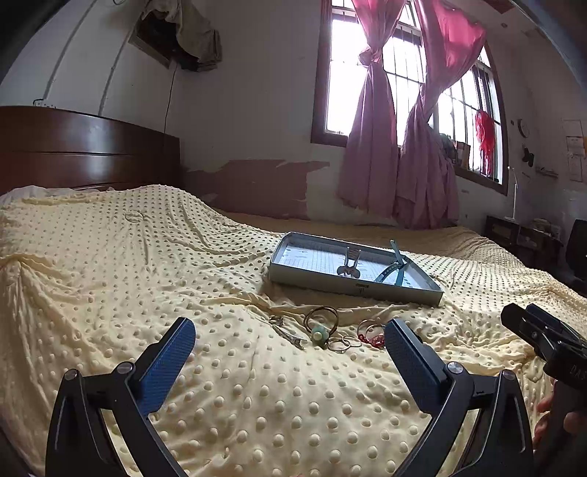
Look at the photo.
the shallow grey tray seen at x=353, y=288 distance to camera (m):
0.38
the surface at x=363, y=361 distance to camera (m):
0.23
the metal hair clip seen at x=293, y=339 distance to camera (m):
0.27
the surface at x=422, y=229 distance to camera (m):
1.33
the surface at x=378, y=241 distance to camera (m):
1.13
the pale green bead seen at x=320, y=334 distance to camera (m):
0.28
